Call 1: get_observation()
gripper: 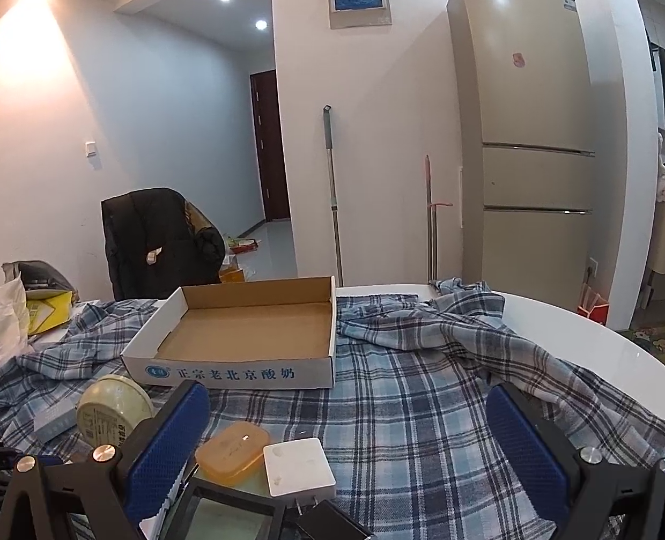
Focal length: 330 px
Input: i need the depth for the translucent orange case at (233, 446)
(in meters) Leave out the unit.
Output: 0.2
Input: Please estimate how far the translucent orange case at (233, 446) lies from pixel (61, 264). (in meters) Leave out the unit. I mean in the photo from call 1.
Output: 1.9
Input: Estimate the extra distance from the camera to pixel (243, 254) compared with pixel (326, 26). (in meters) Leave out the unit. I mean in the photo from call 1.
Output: 1.9
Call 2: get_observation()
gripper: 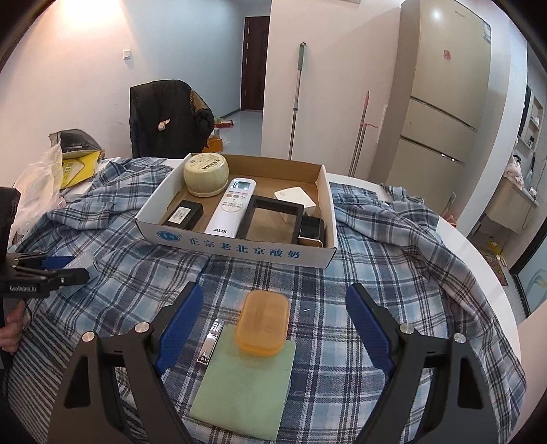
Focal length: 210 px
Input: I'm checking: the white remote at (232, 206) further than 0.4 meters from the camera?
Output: No.
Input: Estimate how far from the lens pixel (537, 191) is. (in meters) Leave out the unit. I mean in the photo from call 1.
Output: 1.1
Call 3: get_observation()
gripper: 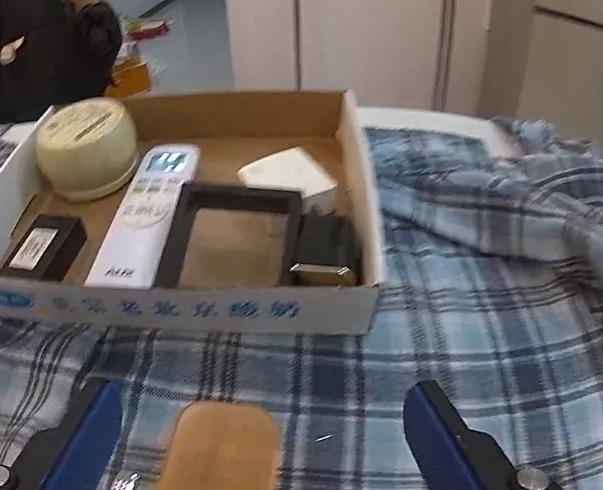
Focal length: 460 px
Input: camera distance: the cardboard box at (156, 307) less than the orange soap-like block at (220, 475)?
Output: No.
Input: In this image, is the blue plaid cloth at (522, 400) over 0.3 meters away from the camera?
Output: No.
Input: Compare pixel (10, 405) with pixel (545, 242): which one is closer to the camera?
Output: pixel (10, 405)
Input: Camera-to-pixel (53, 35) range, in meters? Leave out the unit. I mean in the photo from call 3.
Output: 1.1
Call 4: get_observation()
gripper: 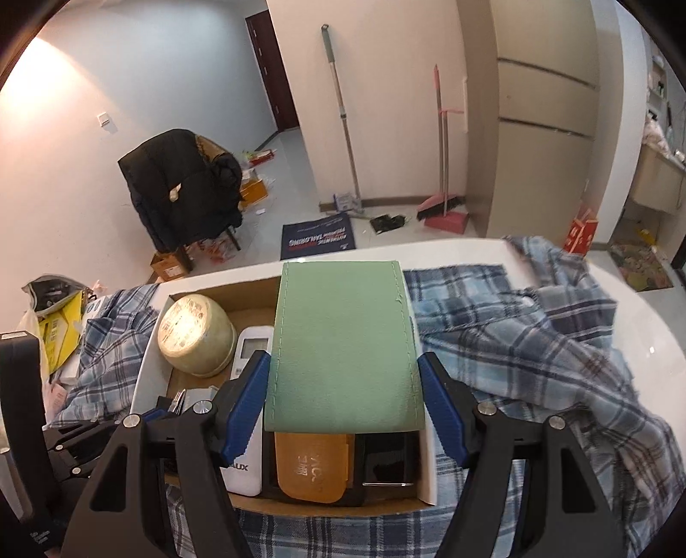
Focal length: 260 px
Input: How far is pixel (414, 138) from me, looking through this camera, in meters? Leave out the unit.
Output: 1.2
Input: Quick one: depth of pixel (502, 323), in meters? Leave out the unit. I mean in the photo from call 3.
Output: 0.2
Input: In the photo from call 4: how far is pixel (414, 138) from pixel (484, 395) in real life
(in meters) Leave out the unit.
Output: 1.4
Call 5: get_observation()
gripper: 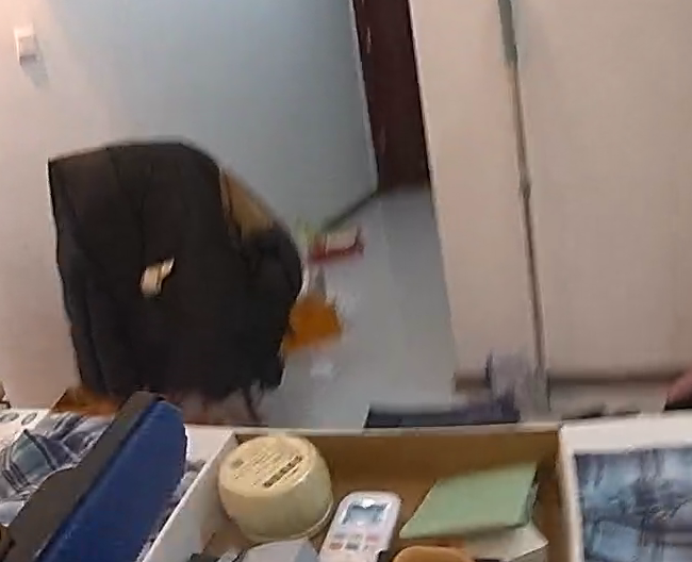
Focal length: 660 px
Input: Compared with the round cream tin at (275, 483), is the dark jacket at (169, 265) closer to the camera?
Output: No.
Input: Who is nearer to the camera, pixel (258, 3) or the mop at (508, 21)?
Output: mop at (508, 21)
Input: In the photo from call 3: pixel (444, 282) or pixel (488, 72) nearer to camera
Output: pixel (444, 282)
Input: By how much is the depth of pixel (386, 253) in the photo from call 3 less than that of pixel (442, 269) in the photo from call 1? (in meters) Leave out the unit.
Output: 1.5
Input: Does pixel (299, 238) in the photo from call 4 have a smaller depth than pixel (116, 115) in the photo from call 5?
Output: Yes.
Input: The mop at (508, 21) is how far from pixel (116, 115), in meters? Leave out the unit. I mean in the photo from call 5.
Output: 1.5
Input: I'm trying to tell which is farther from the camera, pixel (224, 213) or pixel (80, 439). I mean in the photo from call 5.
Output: pixel (224, 213)
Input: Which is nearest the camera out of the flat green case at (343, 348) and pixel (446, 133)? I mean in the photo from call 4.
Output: flat green case at (343, 348)
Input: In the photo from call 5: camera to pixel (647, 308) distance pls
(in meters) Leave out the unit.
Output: 1.6
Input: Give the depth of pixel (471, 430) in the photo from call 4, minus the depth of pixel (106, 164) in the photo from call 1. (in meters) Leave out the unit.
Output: -1.7
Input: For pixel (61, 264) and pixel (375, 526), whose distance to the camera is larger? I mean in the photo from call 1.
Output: pixel (61, 264)
